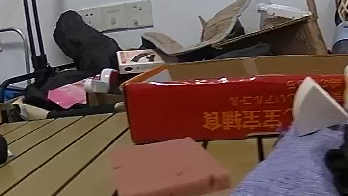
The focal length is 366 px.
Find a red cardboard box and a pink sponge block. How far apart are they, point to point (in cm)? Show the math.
Red cardboard box: at (230, 105), depth ≈ 39.0 cm
Pink sponge block: at (168, 177), depth ≈ 23.1 cm
Difference across the image ≈ 8.7 cm
Depth difference = 39.0 - 23.1 = 15.9 cm
Straight-line distance = sqrt(difference across the image^2 + depth difference^2) = sqrt(8.7^2 + 15.9^2) = 18.1 cm
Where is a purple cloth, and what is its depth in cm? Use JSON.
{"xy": [304, 193], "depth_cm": 20.4}
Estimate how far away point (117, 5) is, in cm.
113.0
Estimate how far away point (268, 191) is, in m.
0.212
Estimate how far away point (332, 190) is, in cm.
20.1
